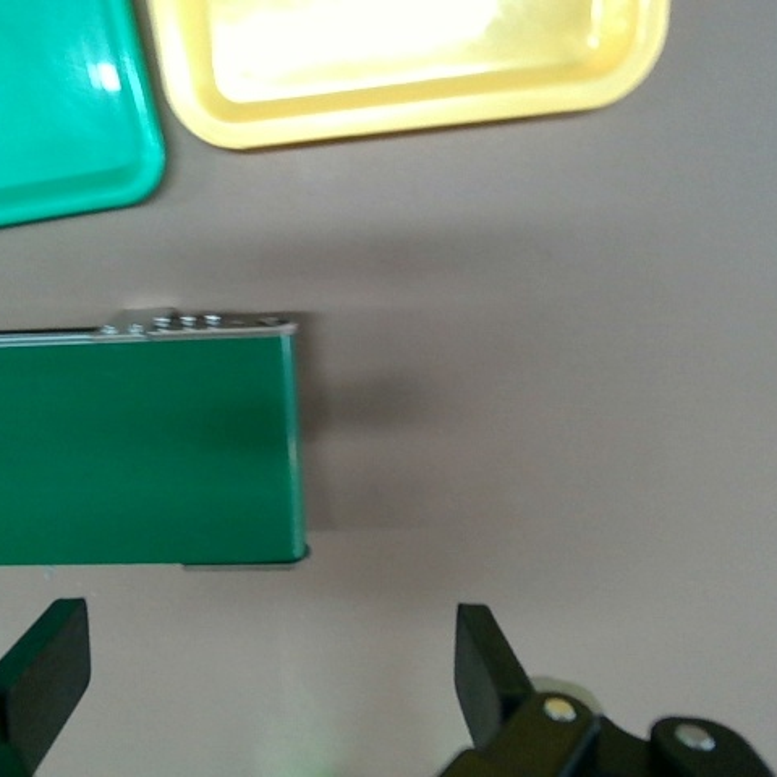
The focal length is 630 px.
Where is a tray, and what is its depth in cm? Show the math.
Location: (256, 72)
Opposite edges: (162, 74), (645, 74)
Span in pixels = 645 − 162 = 483 px
Real span ≈ 25.9 cm
Distance = focal length × real span / span in pixels = 630 × 25.9 / 483 = 33.8 cm
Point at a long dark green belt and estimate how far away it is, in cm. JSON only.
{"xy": [133, 441], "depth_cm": 37.4}
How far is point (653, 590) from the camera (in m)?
0.48
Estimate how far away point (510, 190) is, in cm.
38.1
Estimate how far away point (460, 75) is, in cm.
35.6
